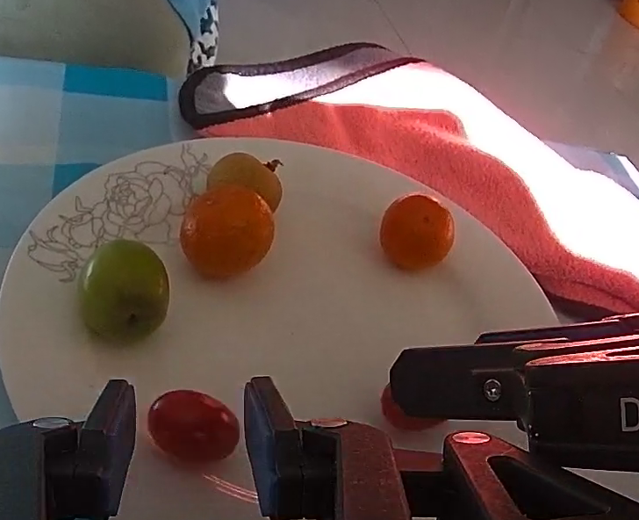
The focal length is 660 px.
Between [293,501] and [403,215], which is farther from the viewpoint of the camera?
[403,215]

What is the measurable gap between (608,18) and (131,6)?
216.4 cm

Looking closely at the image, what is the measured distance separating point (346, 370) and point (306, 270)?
0.05m

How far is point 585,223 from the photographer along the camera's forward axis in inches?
11.53

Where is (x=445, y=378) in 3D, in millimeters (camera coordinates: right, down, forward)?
(34, 31, 170)

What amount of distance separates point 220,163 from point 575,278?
16.3 cm

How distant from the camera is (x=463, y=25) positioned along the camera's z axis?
1507 millimetres

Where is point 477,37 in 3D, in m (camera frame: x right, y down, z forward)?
(0.396, -0.524, 1.486)

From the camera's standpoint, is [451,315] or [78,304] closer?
[78,304]

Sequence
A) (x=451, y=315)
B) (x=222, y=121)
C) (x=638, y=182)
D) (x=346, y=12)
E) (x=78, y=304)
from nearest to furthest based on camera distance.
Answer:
1. (x=78, y=304)
2. (x=451, y=315)
3. (x=222, y=121)
4. (x=638, y=182)
5. (x=346, y=12)

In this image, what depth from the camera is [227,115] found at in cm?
30.6

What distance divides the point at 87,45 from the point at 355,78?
0.15m

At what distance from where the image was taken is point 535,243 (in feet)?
0.94

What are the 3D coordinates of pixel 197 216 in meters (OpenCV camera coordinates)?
(-0.042, -0.015, 0.224)

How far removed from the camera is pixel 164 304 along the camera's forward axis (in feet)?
0.66

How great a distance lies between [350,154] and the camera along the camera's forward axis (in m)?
0.31

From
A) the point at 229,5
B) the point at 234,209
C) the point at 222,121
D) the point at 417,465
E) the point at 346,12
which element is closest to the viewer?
the point at 417,465

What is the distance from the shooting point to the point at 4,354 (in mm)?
175

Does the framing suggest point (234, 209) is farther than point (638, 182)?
No

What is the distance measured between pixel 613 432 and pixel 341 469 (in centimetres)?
6.0

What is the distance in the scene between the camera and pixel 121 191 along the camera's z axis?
24.5 centimetres

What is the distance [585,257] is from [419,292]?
0.09 m

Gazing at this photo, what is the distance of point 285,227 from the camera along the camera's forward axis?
263 mm
